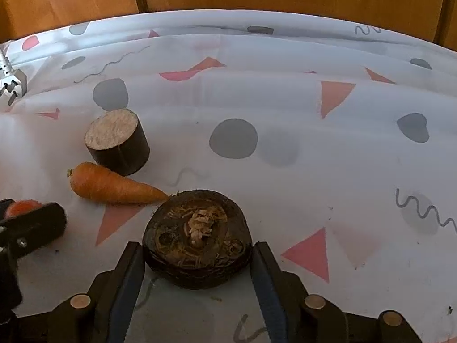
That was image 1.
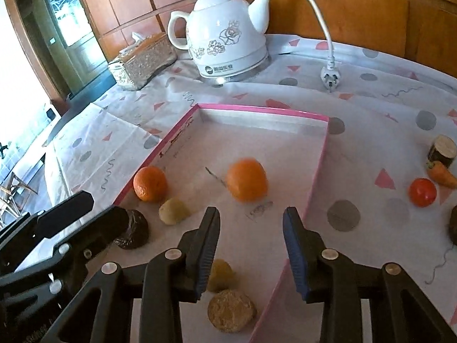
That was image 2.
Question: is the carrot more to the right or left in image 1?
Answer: Left

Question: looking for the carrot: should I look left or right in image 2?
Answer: Right

